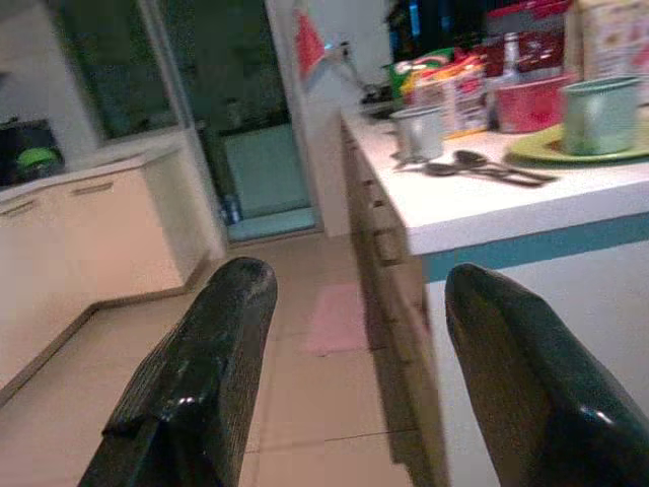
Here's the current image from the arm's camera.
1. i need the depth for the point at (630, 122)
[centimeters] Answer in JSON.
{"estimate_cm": 46.3}
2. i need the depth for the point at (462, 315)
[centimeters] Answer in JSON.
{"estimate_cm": 9.2}
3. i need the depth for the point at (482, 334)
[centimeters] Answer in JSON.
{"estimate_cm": 8.2}
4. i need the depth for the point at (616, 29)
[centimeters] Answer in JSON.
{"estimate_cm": 64.4}
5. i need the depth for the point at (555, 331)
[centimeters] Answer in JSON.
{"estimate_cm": 6.8}
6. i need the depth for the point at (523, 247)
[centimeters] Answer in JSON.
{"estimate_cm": 43.1}
